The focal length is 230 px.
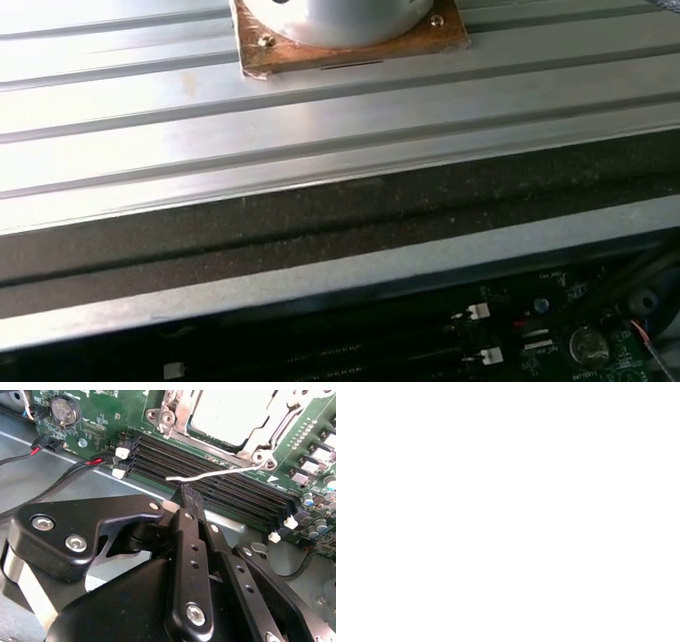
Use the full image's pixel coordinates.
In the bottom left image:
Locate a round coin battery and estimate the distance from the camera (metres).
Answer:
[65, 410], 0.177 metres

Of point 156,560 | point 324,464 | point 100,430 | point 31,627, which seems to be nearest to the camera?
point 156,560

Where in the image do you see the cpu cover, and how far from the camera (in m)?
(297,407), 0.140 m

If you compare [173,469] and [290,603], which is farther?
[173,469]

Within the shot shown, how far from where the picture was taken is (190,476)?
7.66 inches

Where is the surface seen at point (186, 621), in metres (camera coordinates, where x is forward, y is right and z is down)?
(0.060, 0.005, 0.027)

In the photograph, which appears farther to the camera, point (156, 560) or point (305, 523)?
point (305, 523)

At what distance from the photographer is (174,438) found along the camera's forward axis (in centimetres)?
17.5

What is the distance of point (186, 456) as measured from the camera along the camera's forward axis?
0.600ft

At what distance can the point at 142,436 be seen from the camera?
0.177m

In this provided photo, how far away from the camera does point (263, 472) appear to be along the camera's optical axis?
180 mm

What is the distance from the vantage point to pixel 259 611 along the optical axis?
0.247 feet

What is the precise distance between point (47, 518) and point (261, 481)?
0.161 meters

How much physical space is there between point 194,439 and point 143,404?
0.146 ft

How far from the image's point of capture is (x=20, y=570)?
72 mm

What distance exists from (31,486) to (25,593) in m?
0.140

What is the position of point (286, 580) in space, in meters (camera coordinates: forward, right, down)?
(0.190, 0.097, 0.052)

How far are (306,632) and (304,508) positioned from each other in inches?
5.24

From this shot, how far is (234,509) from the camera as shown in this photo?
207 mm
